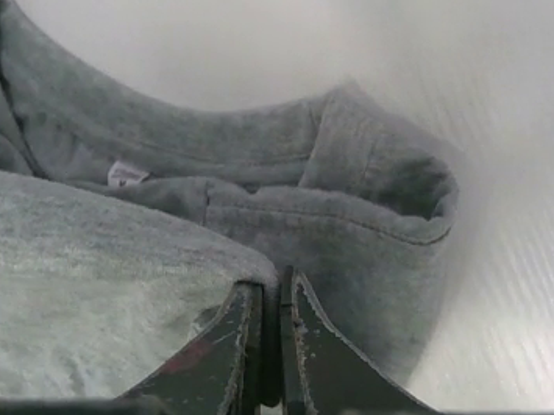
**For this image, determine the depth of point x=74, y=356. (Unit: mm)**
228mm from the camera.

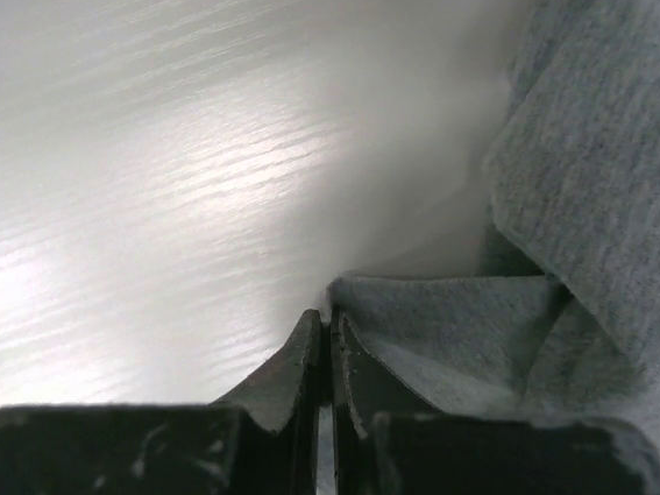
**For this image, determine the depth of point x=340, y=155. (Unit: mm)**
136mm from the camera.

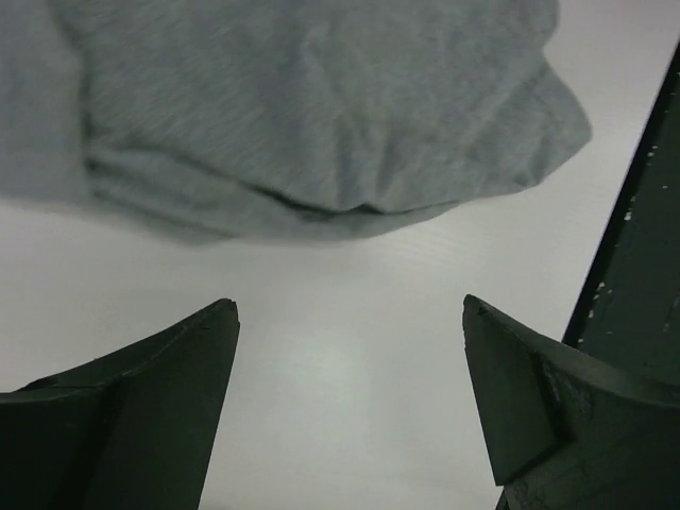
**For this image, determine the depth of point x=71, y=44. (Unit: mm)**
240mm from the camera.

